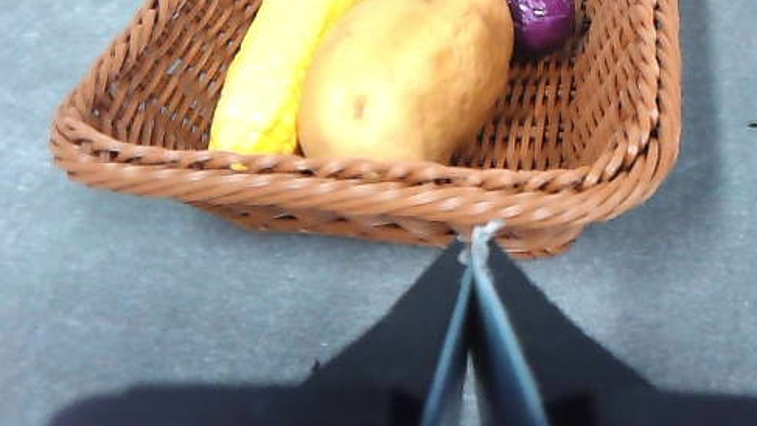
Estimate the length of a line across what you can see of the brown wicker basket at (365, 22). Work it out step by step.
Actual size ≈ 19.1 cm
Edges: (132, 22), (676, 22)
Size in the image = 676 - 132 = 544 px
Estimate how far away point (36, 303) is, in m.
0.24
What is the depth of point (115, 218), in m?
0.27
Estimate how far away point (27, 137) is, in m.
0.30
